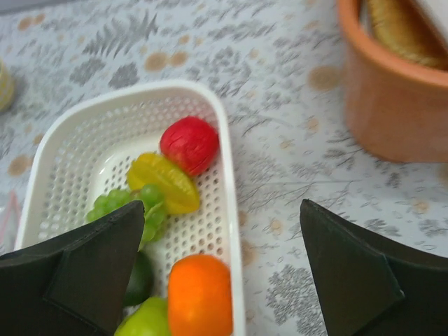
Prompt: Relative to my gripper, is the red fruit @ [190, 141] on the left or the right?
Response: Left, no doubt.

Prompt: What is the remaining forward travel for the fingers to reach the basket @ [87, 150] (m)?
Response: Around 0.164 m forward.

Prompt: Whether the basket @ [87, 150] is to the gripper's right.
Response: no

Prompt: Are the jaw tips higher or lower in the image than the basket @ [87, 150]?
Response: In the image, the jaw tips appear lower than the basket @ [87, 150].

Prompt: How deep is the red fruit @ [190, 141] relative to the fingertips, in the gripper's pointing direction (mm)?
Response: I'd say 134 mm.

